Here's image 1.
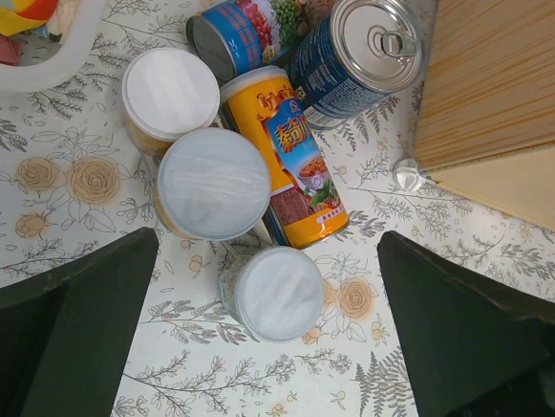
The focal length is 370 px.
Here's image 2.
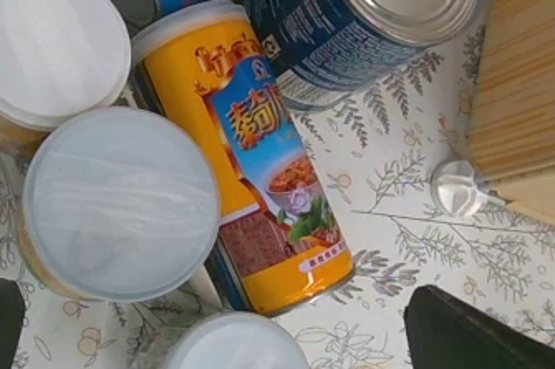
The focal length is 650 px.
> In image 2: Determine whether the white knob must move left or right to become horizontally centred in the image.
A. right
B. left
B.
